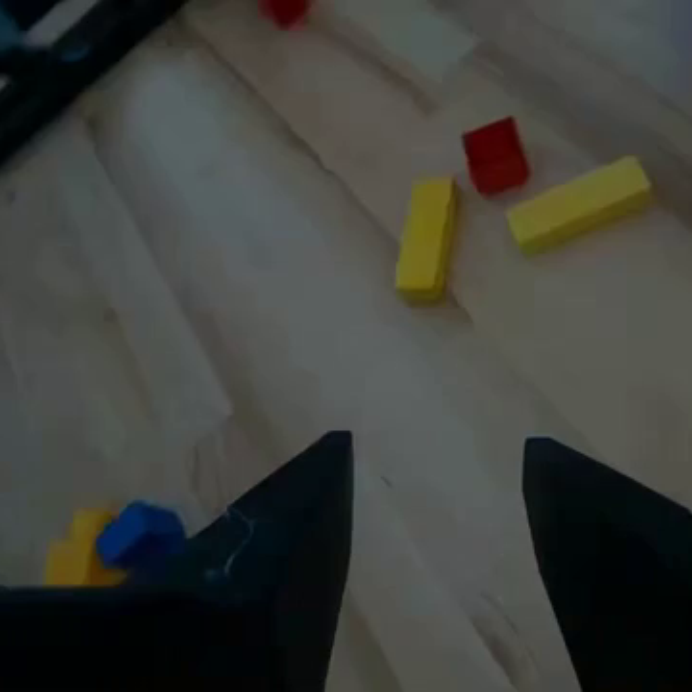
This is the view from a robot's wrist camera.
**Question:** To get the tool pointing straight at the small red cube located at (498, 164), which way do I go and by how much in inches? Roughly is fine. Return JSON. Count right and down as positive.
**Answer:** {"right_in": 2, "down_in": -1}

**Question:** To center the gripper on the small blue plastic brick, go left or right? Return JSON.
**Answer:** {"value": "left"}

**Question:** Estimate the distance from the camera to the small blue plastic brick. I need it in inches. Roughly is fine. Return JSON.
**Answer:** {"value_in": 13}

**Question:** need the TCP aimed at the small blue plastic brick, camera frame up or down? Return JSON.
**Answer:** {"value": "down"}

